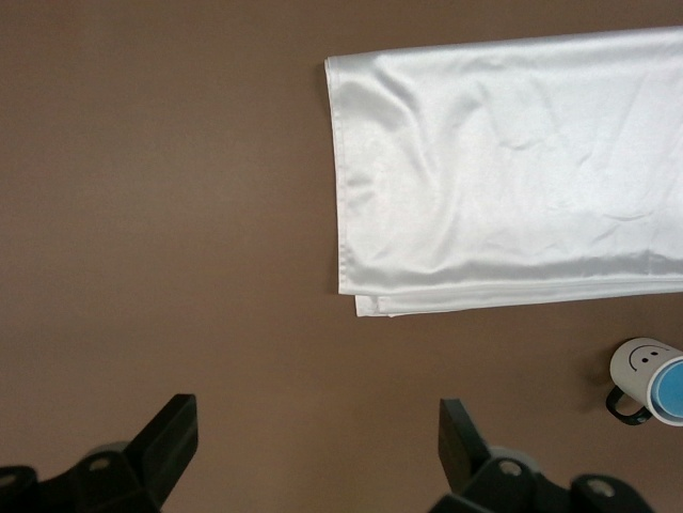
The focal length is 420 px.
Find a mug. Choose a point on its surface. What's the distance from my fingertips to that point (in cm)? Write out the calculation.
Where the fingertips would meet: at (318, 417), depth ≈ 16.4 cm
Mug: at (646, 368), depth ≈ 53.6 cm
Ahead = object depth − fingertip depth = 53.6 − 16.4 = 37.2 cm
Right of the fingertips ≈ 40.4 cm
Down from the fingertips ≈ 7.8 cm
Distance = √(ahead² + right² + down²) = √(37.2² + 40.4² + 7.8²) = 55.5 cm
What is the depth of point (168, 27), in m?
0.537
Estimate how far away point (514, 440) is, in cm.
62.1
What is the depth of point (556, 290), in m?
0.582
